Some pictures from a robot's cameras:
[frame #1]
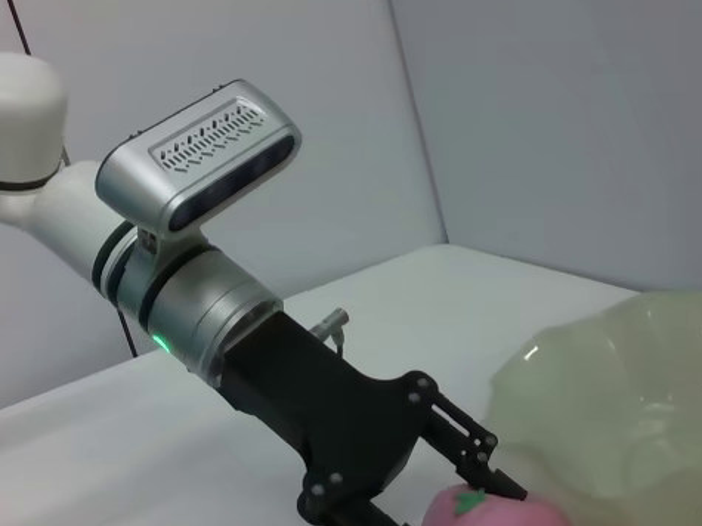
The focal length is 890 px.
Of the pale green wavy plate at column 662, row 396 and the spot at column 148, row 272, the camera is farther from the pale green wavy plate at column 662, row 396.
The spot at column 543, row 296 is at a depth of 76.9 centimetres.
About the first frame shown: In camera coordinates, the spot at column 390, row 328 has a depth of 78.1 centimetres.
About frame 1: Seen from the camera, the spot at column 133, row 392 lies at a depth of 78.1 centimetres.
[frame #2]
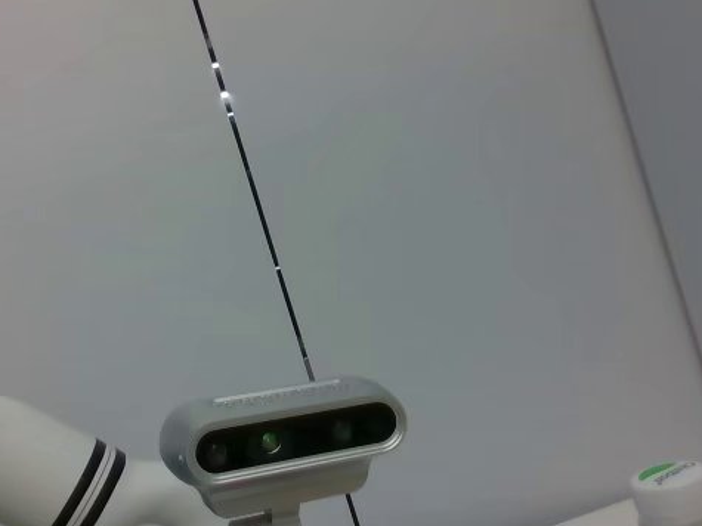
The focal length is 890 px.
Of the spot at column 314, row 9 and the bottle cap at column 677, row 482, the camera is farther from the spot at column 314, row 9.
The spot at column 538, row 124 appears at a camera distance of 84.0 centimetres.
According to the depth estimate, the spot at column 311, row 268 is 82.9 centimetres from the camera.
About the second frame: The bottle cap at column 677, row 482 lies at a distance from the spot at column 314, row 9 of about 57.9 centimetres.
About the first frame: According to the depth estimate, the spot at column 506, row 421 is 47.9 centimetres from the camera.
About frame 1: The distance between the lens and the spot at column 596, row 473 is 49.0 centimetres.
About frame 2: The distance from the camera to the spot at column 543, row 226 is 84.3 centimetres.
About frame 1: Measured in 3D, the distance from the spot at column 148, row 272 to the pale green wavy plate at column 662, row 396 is 30.8 centimetres.
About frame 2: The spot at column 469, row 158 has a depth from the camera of 83.5 centimetres.
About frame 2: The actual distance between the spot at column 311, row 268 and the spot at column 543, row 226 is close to 21.9 centimetres.
